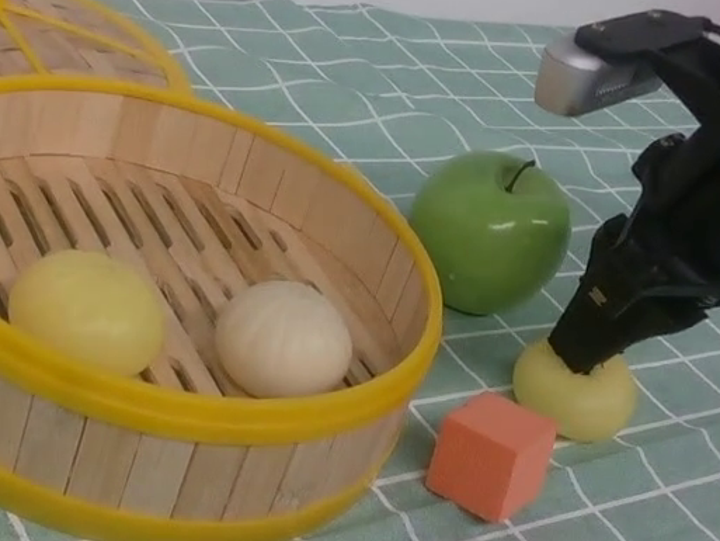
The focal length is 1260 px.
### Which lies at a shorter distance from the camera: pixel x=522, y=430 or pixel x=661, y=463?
Pixel x=522, y=430.

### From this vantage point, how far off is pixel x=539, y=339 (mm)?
587 millimeters.

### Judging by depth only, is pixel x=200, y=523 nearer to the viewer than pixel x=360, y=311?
Yep.

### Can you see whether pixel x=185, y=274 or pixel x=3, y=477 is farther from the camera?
Pixel x=185, y=274.

